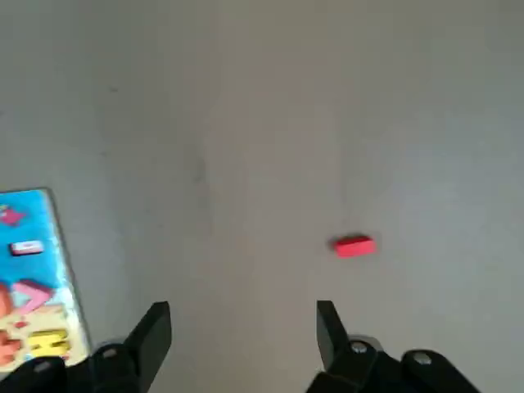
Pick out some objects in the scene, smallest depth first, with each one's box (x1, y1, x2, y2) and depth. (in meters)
1. red block: [334, 236, 377, 258], 0.273 m
2. pink puzzle letter: [13, 280, 54, 314], 0.296 m
3. colorful alphabet puzzle board: [0, 189, 88, 373], 0.303 m

